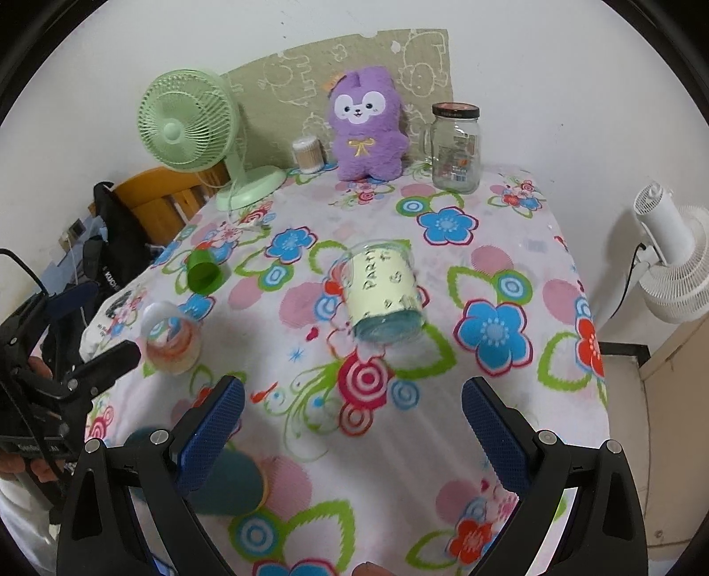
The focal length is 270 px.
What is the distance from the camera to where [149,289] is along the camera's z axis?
0.398m

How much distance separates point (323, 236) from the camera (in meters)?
0.377

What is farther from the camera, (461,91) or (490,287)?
(461,91)

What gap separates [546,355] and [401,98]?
0.493 meters

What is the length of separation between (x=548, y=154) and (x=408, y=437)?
0.579m

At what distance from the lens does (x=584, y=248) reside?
19.93 inches

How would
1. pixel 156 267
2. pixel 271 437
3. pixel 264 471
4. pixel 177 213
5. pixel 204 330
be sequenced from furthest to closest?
1. pixel 177 213
2. pixel 156 267
3. pixel 204 330
4. pixel 271 437
5. pixel 264 471

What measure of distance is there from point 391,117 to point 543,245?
0.320m

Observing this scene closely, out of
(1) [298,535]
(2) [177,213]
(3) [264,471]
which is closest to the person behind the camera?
(1) [298,535]

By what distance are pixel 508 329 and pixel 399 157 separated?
0.354 m

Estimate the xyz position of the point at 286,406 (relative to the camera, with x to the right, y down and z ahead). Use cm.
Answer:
(-6.0, 9.3, 22.8)

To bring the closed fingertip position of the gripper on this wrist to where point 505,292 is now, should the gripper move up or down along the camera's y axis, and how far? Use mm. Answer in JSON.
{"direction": "up", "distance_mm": 48}

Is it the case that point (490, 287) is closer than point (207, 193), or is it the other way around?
point (490, 287)

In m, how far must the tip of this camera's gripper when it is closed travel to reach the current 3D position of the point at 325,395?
0.112

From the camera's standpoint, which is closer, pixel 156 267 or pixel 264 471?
pixel 264 471

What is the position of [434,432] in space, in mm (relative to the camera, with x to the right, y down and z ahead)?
(65, 102, 192)

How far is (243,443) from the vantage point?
0.688ft

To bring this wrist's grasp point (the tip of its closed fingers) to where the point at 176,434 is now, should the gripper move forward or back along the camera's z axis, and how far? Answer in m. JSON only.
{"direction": "back", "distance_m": 0.064}

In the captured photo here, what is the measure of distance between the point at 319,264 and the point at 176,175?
642 millimetres

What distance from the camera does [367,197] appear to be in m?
0.426

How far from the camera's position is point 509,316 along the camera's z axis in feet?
0.795

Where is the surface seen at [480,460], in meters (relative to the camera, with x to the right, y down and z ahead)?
(0.098, 0.121, 0.168)

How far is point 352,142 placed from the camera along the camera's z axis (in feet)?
1.359

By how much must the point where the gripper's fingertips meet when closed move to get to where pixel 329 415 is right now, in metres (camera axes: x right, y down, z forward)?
(-0.021, 0.059, 0.087)

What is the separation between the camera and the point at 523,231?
0.316 metres

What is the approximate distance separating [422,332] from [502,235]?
19.0 cm

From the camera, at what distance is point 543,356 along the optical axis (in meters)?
0.207
